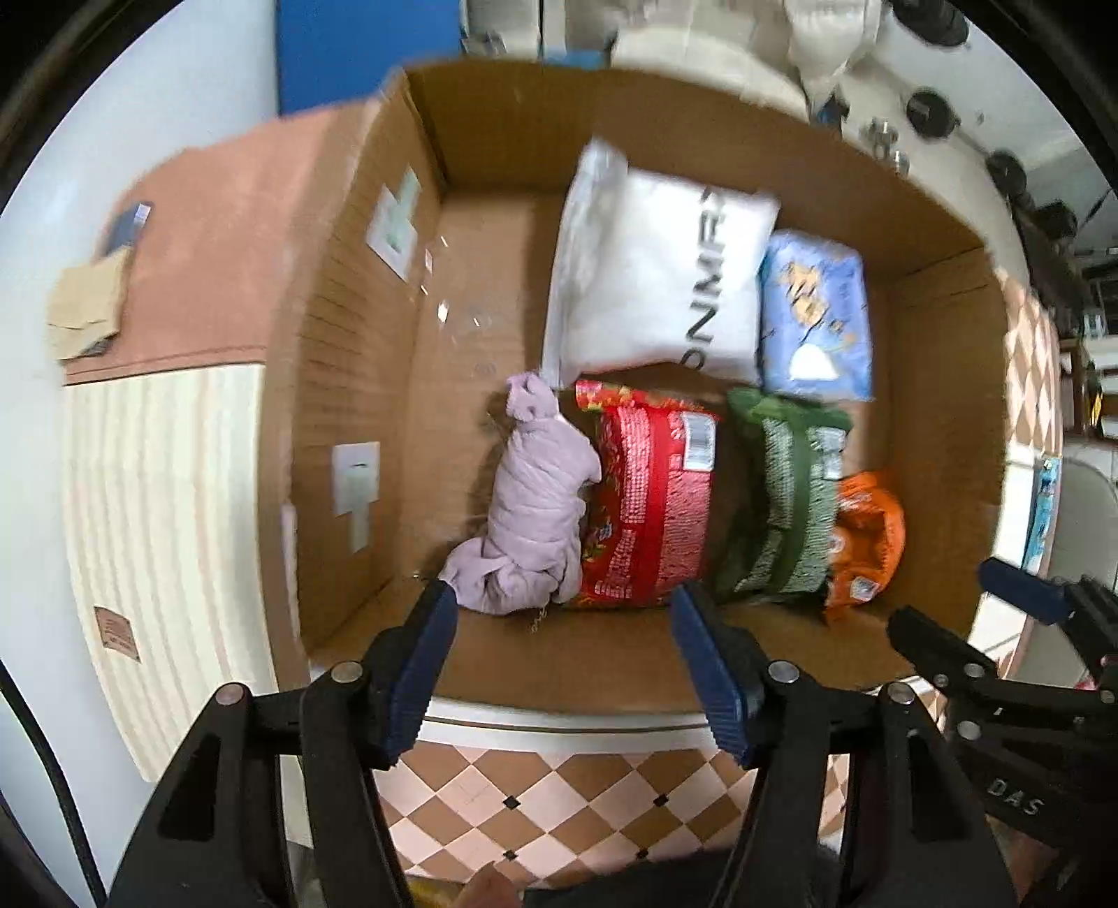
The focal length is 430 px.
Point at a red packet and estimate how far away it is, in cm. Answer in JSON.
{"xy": [650, 503], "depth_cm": 20.0}
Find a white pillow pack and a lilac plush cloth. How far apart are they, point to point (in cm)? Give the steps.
White pillow pack: at (657, 280), depth ≈ 16.9 cm
Lilac plush cloth: at (532, 510), depth ≈ 18.8 cm
Difference in the image plane ≈ 11.4 cm
Depth difference = 18.8 − 16.9 = 1.9 cm
Total distance = √(difference in the image plane² + depth difference²) = √(11.4² + 1.9²) = 11.6 cm
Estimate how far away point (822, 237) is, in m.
0.201
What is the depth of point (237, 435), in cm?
22.6
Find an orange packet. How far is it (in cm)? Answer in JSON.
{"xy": [864, 545], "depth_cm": 20.9}
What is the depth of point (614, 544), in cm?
20.2
